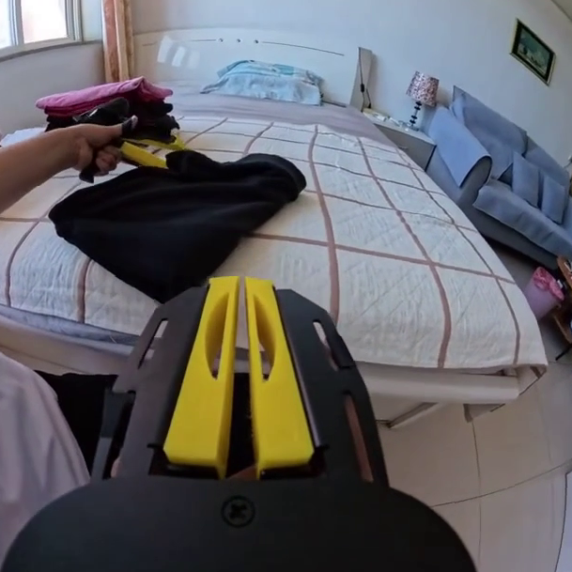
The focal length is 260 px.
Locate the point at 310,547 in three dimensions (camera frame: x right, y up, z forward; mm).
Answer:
(7, -49, 35)

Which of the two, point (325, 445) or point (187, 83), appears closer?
point (325, 445)

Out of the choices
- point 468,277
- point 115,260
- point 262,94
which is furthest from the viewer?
point 262,94

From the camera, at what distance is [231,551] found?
3.2 centimetres

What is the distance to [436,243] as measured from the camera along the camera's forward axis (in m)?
0.53

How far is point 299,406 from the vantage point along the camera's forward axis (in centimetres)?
6.9

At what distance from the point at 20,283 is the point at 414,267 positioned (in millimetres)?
711

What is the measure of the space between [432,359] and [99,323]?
53.3 centimetres

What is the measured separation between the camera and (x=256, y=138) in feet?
2.73

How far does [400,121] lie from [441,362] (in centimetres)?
250.5

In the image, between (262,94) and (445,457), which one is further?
(262,94)

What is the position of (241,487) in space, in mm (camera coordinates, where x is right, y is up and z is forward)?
(-8, -42, 44)

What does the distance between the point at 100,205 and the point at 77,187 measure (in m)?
0.22

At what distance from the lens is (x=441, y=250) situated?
1.678 feet

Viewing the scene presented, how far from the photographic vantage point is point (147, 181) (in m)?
0.41

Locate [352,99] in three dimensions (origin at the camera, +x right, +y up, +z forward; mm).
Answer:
(633, 1637, 1993)

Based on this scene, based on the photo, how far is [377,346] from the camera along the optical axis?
0.37 m

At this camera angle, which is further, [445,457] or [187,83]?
[187,83]

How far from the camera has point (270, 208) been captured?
46.0 centimetres

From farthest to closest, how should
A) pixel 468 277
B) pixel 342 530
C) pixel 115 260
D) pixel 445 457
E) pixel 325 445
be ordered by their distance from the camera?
pixel 445 457 > pixel 468 277 > pixel 115 260 > pixel 325 445 > pixel 342 530

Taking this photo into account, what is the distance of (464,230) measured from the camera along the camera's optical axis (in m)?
0.63

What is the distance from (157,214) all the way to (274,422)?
40.2 cm

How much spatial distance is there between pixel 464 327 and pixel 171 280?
461 mm
